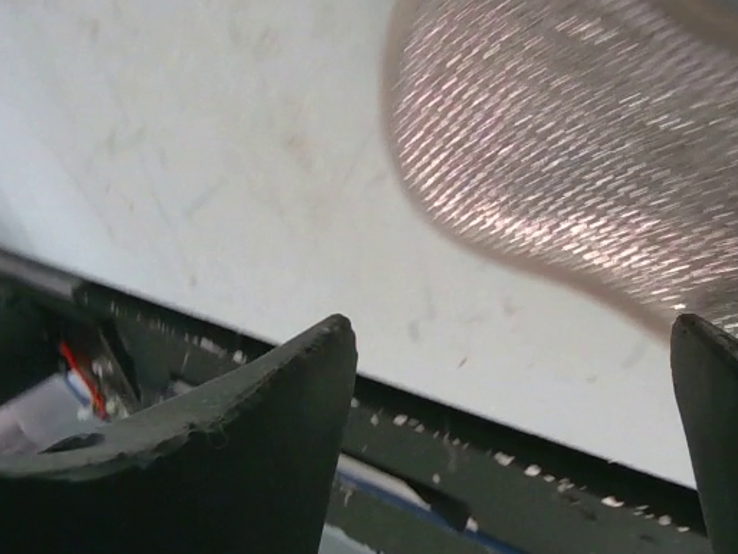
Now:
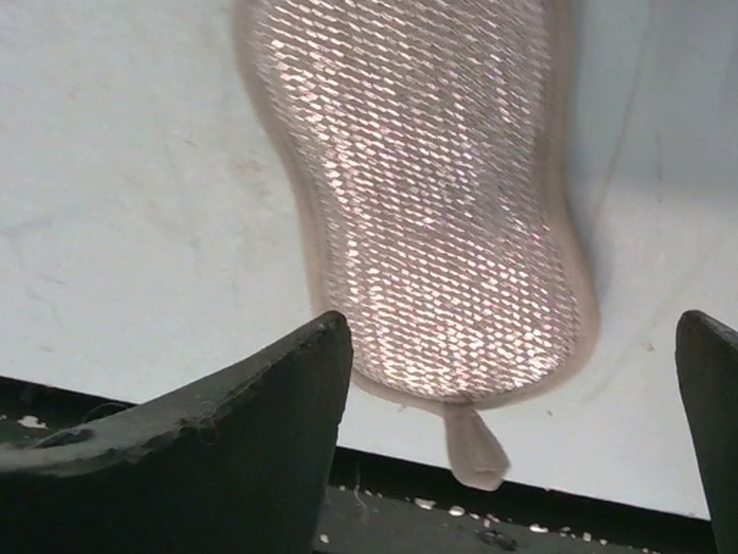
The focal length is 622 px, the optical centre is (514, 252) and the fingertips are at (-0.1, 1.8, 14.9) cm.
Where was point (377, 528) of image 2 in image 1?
[470, 477]
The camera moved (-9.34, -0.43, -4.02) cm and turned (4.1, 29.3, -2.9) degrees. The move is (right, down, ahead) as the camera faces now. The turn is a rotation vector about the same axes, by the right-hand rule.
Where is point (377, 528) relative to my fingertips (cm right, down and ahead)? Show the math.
Same point in image 1: (470, 477)
Lens distortion: small
Corrected for the turn = (470, 477) rotated by (-4.1, -29.3, 2.9) degrees = (79, 570)
Shift in x = 79 − 377 = -298 px
Pixels from centre = 79 − 514 = -435 px
Depth = (focal length × move right − pixels from centre × move ahead) / shift = (622 × (-9.34) − (-435) × (-4.02)) / (-298) = (-5809.48 − 1748.7) / (-298) = -7558.18 / (-298) = 25.4 cm
Right of the camera ≈ -5.7 cm
Down from the camera ≈ 11.4 cm
Offset = (right, down, depth) − fingertips = (-5.7, 11.4, 25.4) − (-0.1, 1.8, 14.9) = (-5.6, 9.6, 10.5) cm
Between the fingers? no
